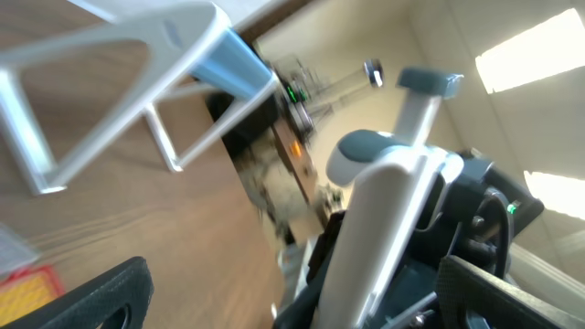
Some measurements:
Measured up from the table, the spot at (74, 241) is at 0 mm.
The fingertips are 304 mm off the table.
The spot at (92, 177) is 0 mm above the table.
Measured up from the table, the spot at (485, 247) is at 403 mm.
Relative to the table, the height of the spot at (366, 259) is 328 mm.
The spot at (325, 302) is 302 mm above the table.
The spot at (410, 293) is 339 mm above the table.
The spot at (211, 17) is 276 mm above the table.
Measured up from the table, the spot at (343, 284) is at 314 mm.
